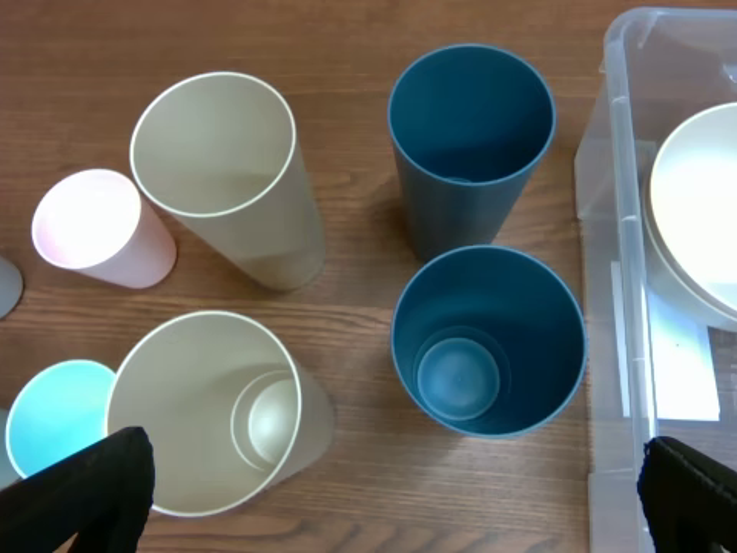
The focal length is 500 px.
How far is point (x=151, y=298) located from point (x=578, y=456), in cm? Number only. 36.2
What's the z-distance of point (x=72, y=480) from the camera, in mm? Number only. 76
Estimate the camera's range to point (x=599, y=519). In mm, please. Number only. 329
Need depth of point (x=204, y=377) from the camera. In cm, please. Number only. 31.5
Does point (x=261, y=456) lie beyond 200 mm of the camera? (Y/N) Y
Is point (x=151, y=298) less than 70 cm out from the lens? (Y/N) Y
